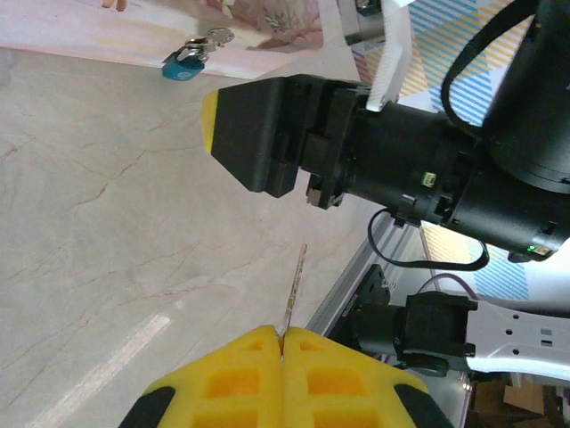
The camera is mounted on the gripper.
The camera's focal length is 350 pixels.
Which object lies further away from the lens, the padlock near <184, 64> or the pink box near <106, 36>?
Looks like the padlock.

